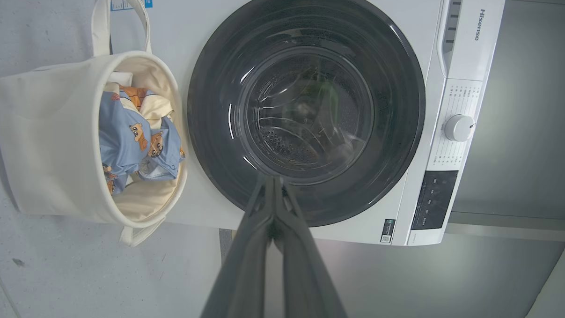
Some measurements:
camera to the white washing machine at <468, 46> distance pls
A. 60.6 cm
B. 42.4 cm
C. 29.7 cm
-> B.
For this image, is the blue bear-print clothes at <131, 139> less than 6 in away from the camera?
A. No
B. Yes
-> A.
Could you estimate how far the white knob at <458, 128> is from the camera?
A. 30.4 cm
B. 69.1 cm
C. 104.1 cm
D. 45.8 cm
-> D.
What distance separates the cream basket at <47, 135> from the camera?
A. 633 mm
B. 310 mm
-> B.
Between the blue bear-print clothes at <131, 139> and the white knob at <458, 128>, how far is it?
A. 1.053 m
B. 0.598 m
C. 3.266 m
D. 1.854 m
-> B.
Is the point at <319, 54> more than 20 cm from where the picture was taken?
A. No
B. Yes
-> B.
